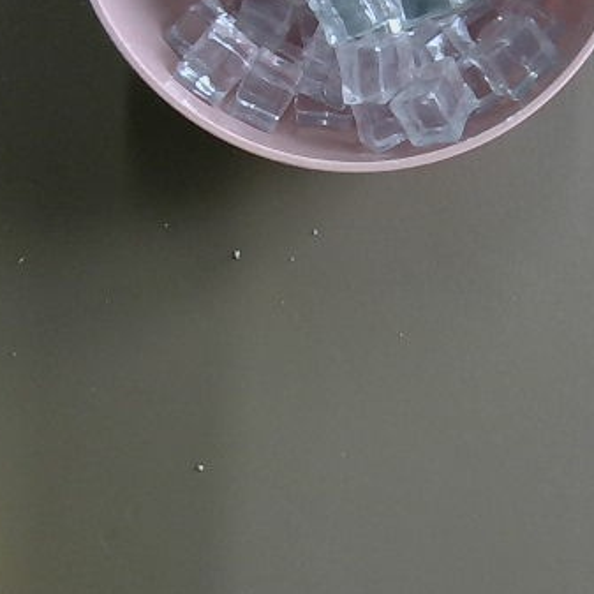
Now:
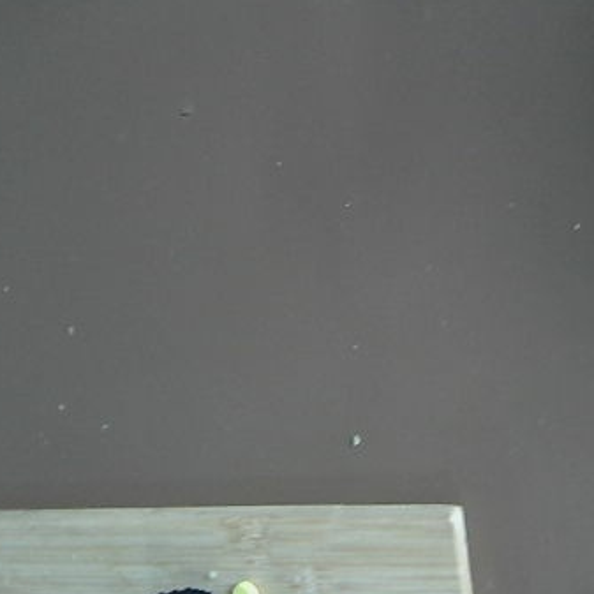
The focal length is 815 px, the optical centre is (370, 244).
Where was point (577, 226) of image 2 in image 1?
out of view
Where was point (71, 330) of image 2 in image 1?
out of view
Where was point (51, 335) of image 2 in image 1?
out of view
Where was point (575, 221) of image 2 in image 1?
out of view
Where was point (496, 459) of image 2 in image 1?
out of view
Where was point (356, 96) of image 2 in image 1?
out of view
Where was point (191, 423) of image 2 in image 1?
out of view
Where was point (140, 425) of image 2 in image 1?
out of view
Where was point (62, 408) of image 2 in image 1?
out of view
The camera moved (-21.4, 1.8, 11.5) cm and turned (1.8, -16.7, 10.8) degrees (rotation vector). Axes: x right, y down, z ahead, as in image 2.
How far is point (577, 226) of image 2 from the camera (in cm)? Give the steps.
Same point in image 1: out of view, so can't triangulate
Depth: about 31.7 cm
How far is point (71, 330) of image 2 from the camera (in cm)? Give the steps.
Same point in image 1: out of view, so can't triangulate
Depth: about 37.9 cm
